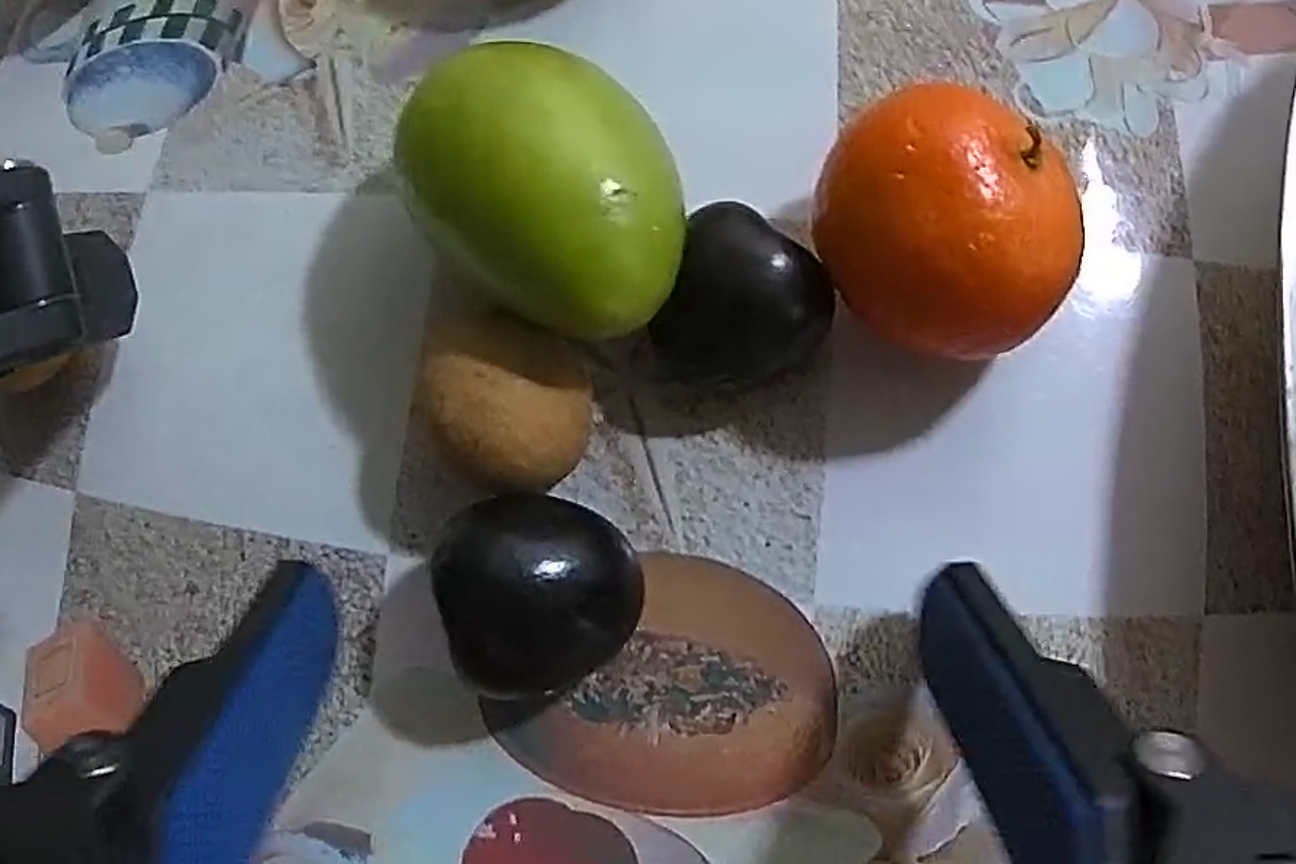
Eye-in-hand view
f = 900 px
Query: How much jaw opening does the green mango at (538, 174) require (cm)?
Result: 3.3 cm
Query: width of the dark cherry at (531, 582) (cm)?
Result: 2.7 cm
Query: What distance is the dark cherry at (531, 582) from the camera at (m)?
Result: 0.111 m
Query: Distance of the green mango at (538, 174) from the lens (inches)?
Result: 4.3 in
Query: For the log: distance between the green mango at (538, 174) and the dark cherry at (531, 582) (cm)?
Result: 5.2 cm
